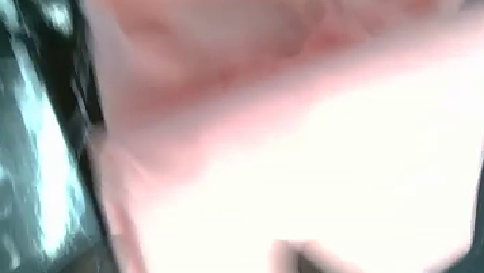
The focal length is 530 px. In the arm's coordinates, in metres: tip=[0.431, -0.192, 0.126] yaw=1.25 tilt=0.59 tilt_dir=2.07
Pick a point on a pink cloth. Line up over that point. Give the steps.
Pink cloth: at (303, 82)
Going straight down, the gripper lands at: (91, 119)
Gap right in the picture ≈ 0.100 m
Gap up in the picture ≈ 0.013 m
Picture right, in the arm's axes = (cos(yaw), sin(yaw)) = (cos(1.25), sin(1.25)) = (0.315, 0.949)
Picture up, in the arm's axes = (-sin(yaw), cos(yaw)) = (-0.949, 0.315)
Move = gap right × picture right + gap up × picture up = 0.100 × (0.315, 0.949) + 0.013 × (-0.949, 0.315) = (0.019, 0.099) m
Target = tip + move = (0.431, -0.192) + (0.019, 0.099) = (0.450, -0.093) m
Length of the move = √(0.019² + 0.099²) = 0.101 m
Lined up before the move (within 0.02 m)? 0.101 ≥ 0.02, so no
